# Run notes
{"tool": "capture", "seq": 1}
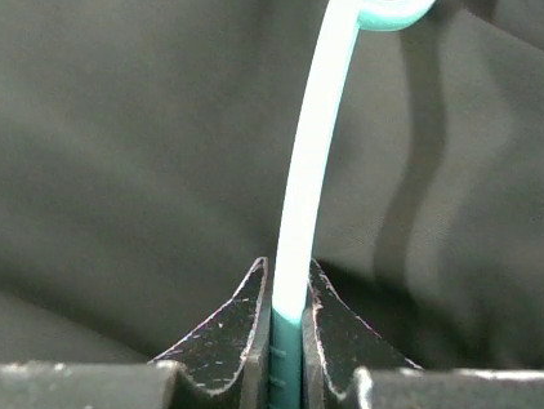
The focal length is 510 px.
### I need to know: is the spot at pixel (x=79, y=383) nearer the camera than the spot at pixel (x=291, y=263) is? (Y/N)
Y

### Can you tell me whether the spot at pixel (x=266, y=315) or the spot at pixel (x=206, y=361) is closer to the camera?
The spot at pixel (x=206, y=361)

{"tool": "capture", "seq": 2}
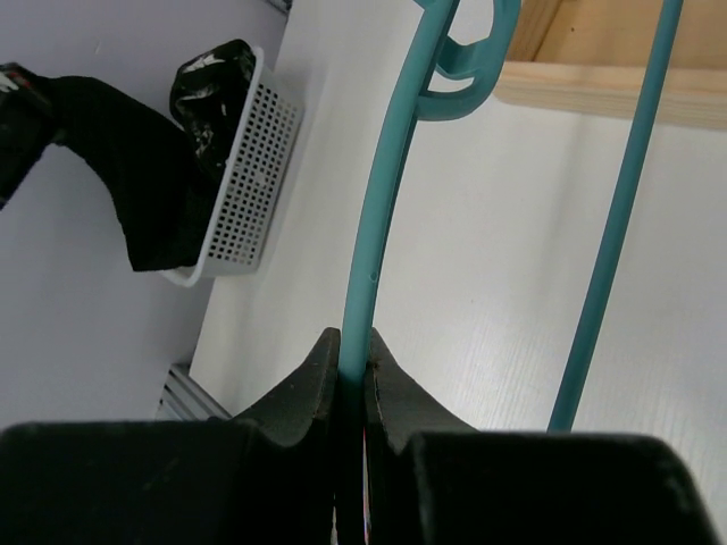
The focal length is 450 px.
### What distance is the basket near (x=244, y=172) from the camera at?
Roughly 61.3 centimetres

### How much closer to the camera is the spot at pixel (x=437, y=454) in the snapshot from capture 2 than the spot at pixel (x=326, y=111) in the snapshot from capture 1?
6.8 centimetres

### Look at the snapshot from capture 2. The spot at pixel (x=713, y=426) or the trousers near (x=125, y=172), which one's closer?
The spot at pixel (x=713, y=426)

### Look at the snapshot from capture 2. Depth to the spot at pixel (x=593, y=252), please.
Roughly 33.7 centimetres

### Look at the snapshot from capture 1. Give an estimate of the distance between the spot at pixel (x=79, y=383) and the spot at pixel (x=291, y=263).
Roughly 7.3 centimetres

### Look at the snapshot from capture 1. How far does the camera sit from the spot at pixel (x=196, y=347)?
Roughly 8.4 centimetres

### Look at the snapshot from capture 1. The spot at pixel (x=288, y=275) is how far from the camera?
Roughly 10.7 centimetres

